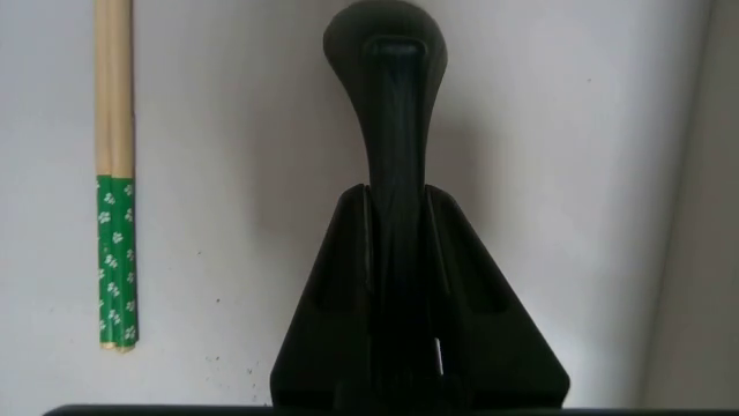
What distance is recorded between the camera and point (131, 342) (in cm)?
16.7

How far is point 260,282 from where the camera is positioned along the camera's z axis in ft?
0.58

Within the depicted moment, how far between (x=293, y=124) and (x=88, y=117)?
0.307 feet

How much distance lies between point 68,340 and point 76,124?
10.0 centimetres

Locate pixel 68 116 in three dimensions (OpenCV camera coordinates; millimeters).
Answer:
(-134, -41, 169)

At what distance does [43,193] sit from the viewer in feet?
0.56

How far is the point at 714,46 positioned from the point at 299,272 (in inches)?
7.68

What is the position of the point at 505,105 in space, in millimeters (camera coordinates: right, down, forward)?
(60, -44, 164)

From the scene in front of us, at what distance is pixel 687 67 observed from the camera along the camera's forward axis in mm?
157

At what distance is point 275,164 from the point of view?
170 millimetres

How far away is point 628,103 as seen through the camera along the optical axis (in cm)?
16.4

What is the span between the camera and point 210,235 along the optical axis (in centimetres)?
17.5

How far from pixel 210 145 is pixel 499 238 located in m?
0.14

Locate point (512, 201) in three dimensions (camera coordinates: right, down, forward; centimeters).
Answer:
(6.6, -0.2, 17.1)

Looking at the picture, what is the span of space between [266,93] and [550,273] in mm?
152

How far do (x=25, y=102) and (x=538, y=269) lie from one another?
9.58 inches

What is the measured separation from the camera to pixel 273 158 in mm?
170

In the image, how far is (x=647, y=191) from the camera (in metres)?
0.17
